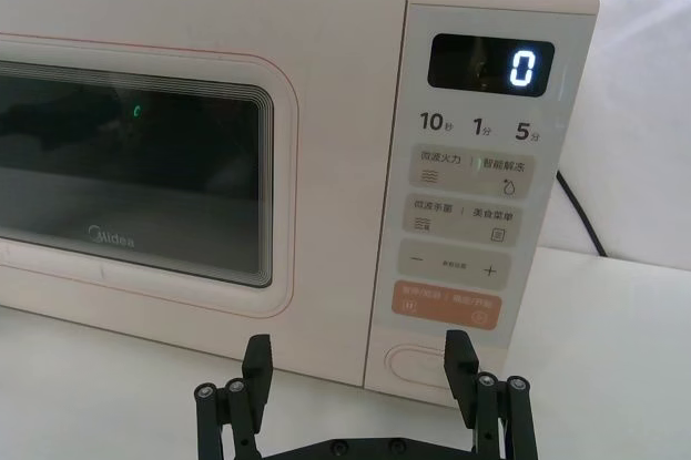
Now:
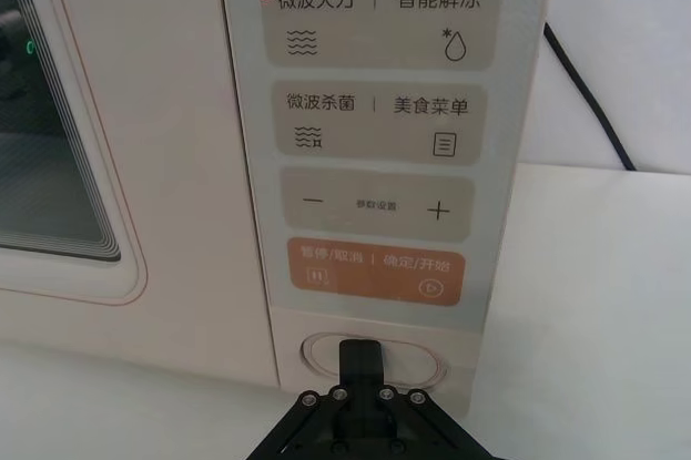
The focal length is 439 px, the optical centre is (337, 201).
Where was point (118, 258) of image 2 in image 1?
[266, 286]
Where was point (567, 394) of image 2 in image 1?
[555, 408]
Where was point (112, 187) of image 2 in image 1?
[285, 240]
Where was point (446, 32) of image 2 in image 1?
[505, 180]
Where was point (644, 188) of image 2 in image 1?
[613, 271]
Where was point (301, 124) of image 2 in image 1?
[419, 216]
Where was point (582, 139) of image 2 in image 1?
[566, 228]
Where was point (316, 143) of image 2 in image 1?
[426, 227]
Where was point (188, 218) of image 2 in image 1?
[332, 263]
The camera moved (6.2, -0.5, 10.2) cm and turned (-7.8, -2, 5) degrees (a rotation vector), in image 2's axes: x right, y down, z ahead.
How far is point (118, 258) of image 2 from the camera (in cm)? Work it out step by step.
Match in image 1: (266, 286)
Lens distortion: small
With the camera's turn undone = (266, 286) rotated by (7.8, 2, -5) degrees = (288, 230)
Disparity in x = 288 − 118 = 170 px
Pixels from centre = 288 − 337 = -49 px
Depth = (focal length × move right − pixels from centre × move ahead) / disparity = (439 × 6.2 − (-49) × 10.2) / 170 = (2721.8 − (-499.8)) / 170 = 3221.6 / 170 = 19.0 cm
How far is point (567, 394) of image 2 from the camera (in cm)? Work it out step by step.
Match in image 1: (555, 408)
Lens distortion: small
With the camera's turn undone = (555, 408) rotated by (7.8, 2, -5) degrees = (577, 323)
Disparity in y = 323 − 394 = -71 px
Pixels from centre = 323 − 201 = 122 px
Depth = (focal length × move down − pixels from centre × move ahead) / disparity = (439 × (-0.5) − 122 × 10.2) / (-71) = (-219.5 − 1244.4) / (-71) = -1463.9 / (-71) = 20.6 cm
